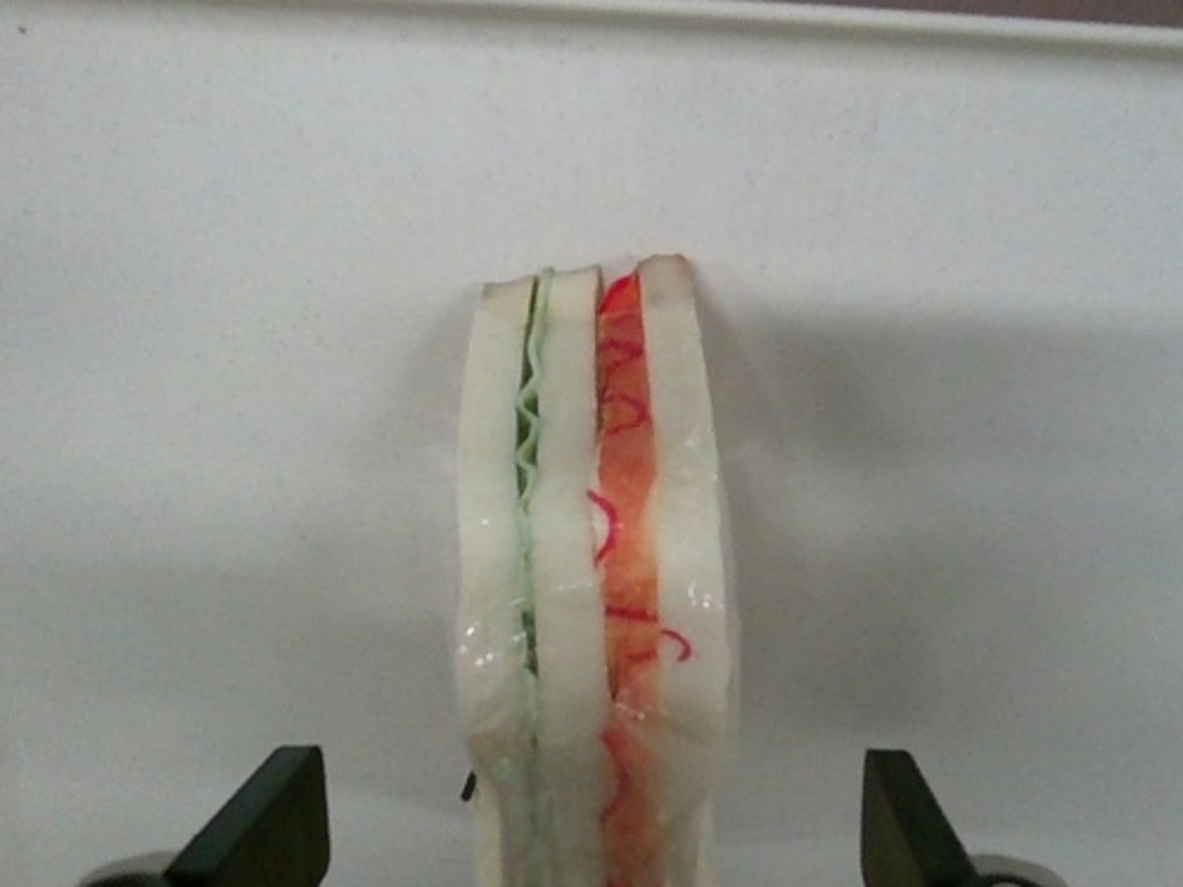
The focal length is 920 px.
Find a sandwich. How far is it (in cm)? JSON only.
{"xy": [598, 646], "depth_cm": 14.2}
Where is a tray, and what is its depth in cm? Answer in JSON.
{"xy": [1091, 480], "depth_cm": 21.8}
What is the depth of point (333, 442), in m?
0.217
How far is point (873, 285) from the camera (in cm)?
20.4
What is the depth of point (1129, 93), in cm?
19.2
